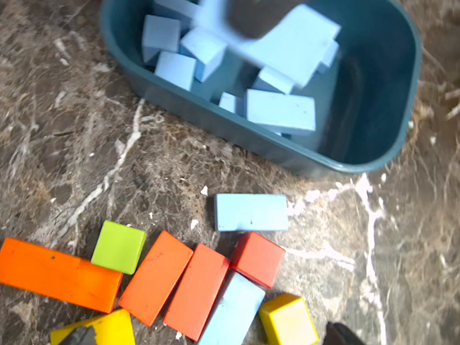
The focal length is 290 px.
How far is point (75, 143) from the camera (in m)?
0.251
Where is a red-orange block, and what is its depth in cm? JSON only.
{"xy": [52, 273], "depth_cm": 21.0}
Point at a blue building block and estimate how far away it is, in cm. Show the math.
Location: (233, 313)
Opposite edges: (211, 313), (248, 329)
Size in the image = √((248 - 211)² + (329 - 313)²) = 40 px
Physical size ≈ 3.0 cm
Depth = focal length × physical size / size in the image = 290 × 3.0 / 40 = 21.8 cm
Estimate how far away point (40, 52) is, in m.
0.267
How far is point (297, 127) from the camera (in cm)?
24.7
